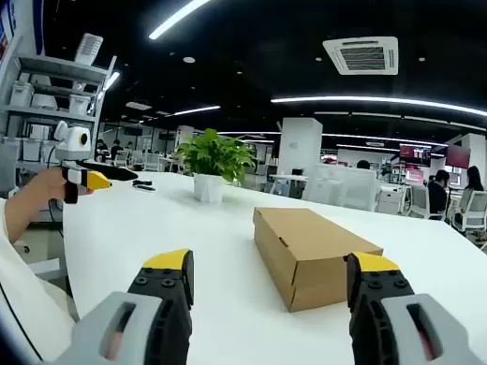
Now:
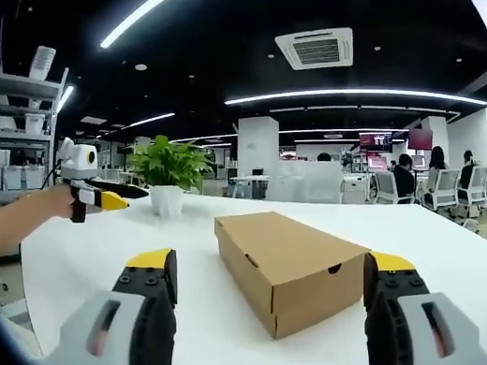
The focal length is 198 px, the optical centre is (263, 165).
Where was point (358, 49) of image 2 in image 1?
[403, 58]
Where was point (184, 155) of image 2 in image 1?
[230, 149]
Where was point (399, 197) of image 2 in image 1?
[430, 213]
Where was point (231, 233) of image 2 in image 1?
[268, 221]
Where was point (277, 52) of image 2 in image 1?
[325, 56]
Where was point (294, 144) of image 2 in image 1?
[336, 148]
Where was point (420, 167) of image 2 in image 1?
[455, 186]
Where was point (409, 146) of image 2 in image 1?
[447, 162]
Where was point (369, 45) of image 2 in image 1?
[414, 56]
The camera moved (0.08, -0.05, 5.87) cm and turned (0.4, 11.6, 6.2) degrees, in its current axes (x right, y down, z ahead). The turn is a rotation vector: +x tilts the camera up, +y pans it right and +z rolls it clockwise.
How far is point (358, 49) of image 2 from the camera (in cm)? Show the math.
Match in image 1: (403, 58)
Lens distortion: too large to triangulate
Depth by eye ≈ 217.7 cm
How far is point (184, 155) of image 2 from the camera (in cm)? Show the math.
Match in image 1: (230, 149)
Lens distortion: too large to triangulate
Depth by eye ≈ 75.5 cm
